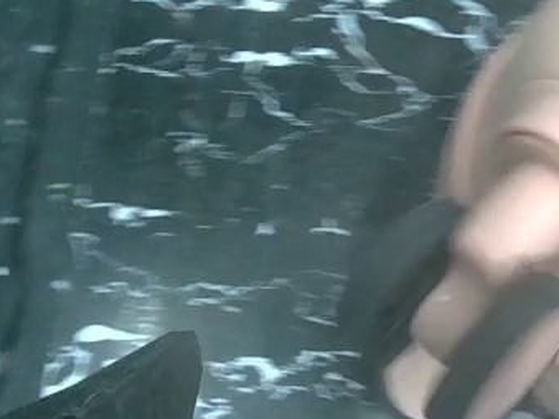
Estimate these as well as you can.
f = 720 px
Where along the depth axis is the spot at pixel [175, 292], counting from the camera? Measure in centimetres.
38.2
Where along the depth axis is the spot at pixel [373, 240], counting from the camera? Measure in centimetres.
38.5
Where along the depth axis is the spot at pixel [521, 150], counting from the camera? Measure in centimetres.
17.0
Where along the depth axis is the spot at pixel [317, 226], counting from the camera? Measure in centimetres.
38.7
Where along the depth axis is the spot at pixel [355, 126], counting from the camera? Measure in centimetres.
40.1
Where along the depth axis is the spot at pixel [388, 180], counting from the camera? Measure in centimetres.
39.2
